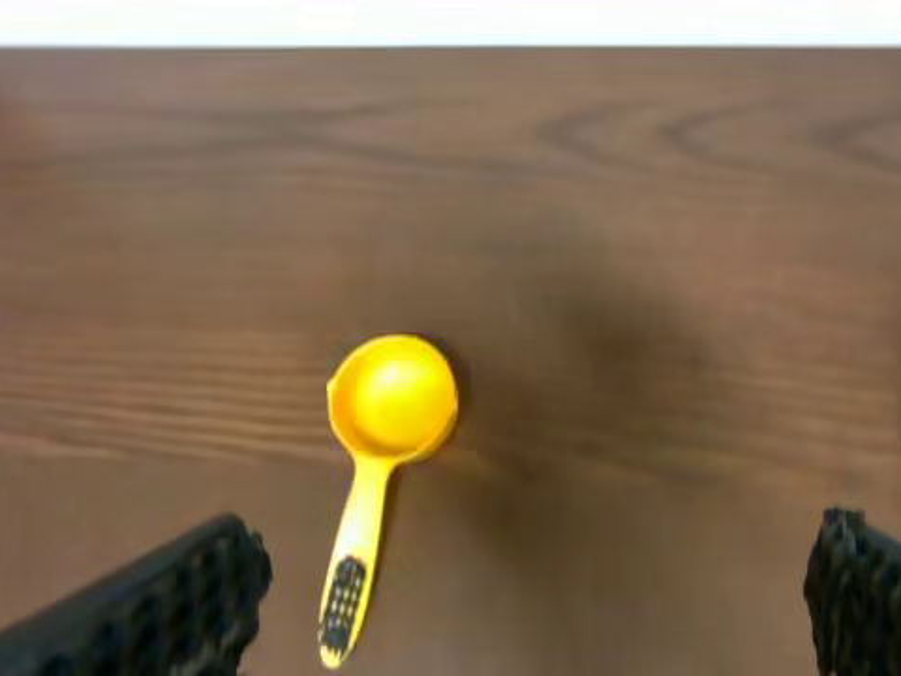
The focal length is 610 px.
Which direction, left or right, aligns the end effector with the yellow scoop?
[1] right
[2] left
2
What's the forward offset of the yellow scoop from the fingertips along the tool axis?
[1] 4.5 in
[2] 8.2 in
2
